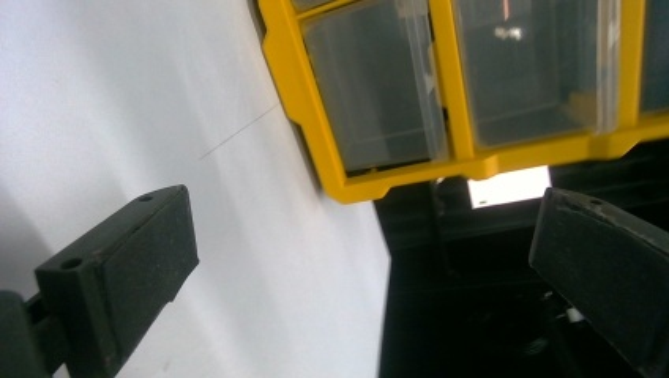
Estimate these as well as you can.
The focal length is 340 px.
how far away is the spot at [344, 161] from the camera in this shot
264 mm
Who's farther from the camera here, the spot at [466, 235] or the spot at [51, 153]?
the spot at [466, 235]
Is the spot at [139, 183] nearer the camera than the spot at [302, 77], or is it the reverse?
the spot at [139, 183]
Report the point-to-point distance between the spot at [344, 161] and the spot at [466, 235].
1285 mm
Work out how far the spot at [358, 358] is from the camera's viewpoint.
303 mm
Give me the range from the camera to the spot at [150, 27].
136 mm
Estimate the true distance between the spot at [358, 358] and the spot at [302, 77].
241 mm
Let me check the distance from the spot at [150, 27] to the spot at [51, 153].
70 mm
